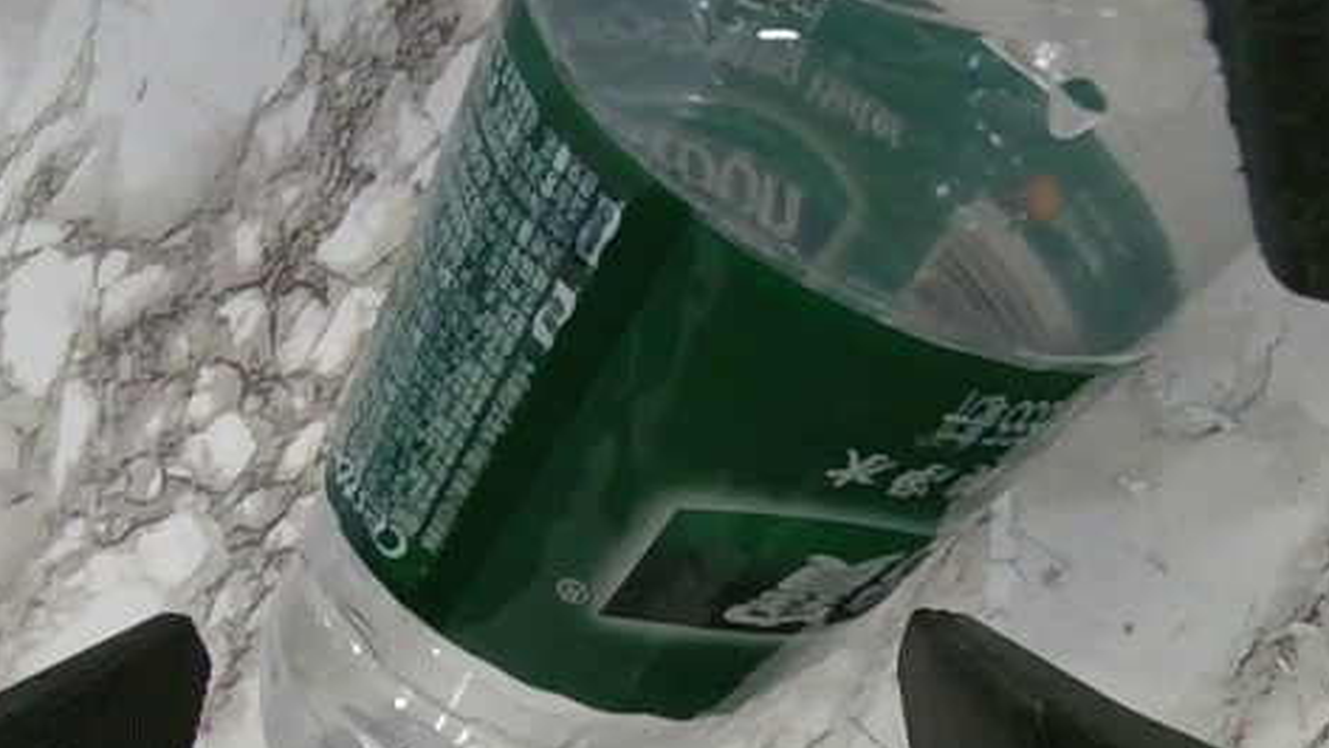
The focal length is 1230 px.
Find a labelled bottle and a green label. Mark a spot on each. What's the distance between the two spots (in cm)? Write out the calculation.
Labelled bottle: pixel (833, 201), depth ≈ 8.6 cm
Green label: pixel (661, 453), depth ≈ 9.5 cm
Offset in the image plane ≈ 2.1 cm
Depth offset = 9.5 - 8.6 = 0.9 cm
Distance = √(offset in the image plane² + depth offset²) = √(2.1² + 0.9²) = 2.3 cm
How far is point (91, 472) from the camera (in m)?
0.445
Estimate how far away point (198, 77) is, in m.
0.416
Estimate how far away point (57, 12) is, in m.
0.440
